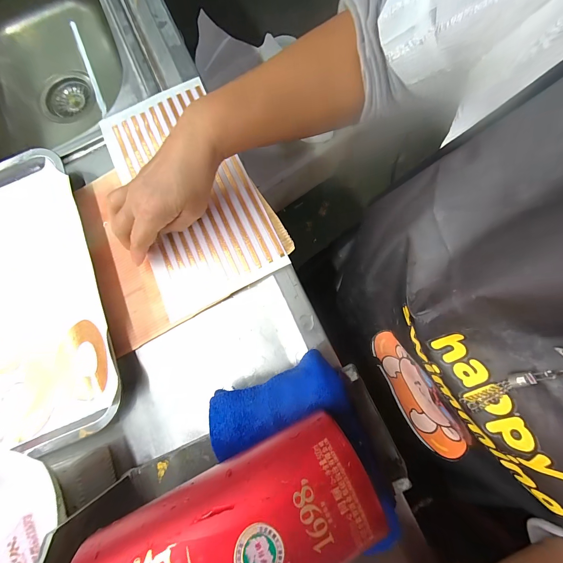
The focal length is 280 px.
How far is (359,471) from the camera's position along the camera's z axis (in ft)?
0.552

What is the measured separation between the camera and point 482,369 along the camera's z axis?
0.554 feet

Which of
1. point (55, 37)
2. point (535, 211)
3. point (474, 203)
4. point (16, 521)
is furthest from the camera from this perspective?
point (55, 37)

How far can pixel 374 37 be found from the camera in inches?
8.87

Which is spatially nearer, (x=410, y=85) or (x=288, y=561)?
(x=288, y=561)

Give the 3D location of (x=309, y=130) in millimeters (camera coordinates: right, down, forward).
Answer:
(28, -155, 284)

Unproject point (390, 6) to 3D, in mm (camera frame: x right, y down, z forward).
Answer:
(80, -203, 205)

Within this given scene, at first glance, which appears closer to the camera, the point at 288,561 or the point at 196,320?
the point at 288,561

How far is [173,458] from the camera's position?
0.894ft

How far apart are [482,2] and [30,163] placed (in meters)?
0.465

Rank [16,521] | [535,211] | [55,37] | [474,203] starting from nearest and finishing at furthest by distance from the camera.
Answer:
[535,211]
[474,203]
[16,521]
[55,37]

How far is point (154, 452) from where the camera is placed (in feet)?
0.944

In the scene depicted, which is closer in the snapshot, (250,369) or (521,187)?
(521,187)

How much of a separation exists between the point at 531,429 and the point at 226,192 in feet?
1.058

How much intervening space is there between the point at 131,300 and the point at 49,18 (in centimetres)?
59.5

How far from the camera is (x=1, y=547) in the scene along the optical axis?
0.758 feet

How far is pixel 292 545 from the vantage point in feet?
0.495

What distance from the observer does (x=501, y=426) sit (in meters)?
0.166

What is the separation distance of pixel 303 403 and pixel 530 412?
143mm

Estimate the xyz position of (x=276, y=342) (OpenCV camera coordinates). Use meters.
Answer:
(-0.005, 0.065, 0.296)

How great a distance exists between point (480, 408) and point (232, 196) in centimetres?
29.5

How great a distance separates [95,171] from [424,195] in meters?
0.503

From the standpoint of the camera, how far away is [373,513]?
16.4 centimetres
